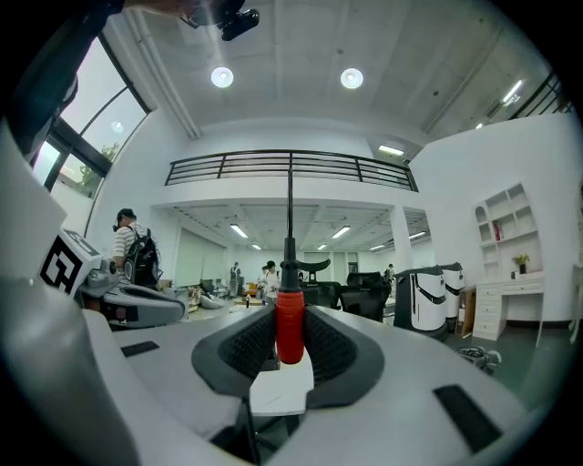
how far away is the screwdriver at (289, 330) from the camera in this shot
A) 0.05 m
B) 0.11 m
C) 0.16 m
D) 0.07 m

B

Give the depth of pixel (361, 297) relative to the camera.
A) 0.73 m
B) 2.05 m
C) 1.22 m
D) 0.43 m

C

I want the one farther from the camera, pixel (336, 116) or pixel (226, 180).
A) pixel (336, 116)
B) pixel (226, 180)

A

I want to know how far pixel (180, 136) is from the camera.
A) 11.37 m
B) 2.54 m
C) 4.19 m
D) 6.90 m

B

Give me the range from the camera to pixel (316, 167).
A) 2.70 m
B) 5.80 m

A

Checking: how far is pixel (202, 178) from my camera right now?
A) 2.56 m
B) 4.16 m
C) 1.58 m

A

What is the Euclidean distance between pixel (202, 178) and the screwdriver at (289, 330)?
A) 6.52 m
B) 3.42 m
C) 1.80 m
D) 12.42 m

B

